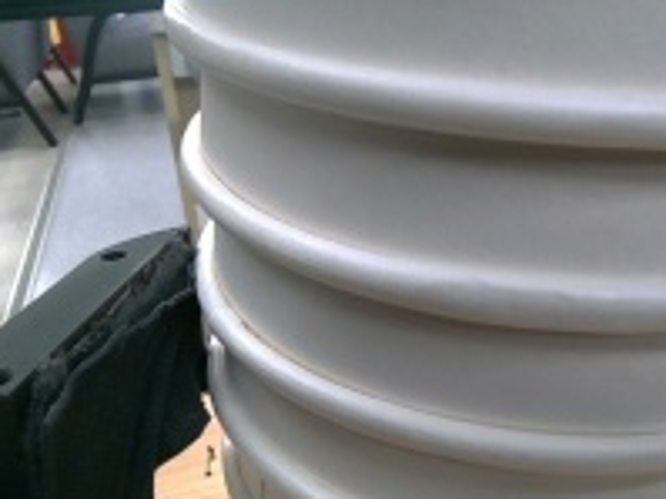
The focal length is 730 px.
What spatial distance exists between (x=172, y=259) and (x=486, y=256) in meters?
0.05

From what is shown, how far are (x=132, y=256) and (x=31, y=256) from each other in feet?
7.30

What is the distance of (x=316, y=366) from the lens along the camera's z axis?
0.06 metres

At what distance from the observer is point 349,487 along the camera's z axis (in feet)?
0.21

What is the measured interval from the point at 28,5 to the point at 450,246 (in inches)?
41.53

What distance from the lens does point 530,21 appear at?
0.04m

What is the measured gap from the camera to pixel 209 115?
0.07m

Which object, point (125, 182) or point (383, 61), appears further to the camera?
point (125, 182)

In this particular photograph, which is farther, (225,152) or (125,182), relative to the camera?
(125,182)

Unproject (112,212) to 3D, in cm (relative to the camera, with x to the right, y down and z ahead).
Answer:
(-67.7, -11.7, 242.0)

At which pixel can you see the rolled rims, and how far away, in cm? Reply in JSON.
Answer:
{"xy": [533, 266], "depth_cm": 4.9}

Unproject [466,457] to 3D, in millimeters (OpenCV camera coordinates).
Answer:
(11, 16, 56)

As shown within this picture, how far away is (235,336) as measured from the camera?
0.07 metres

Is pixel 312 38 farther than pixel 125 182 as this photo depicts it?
No

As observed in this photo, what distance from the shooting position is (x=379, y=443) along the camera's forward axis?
0.199 feet

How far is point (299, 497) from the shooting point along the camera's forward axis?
0.07 metres

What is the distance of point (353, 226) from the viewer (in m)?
0.06

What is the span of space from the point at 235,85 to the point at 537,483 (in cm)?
4.0
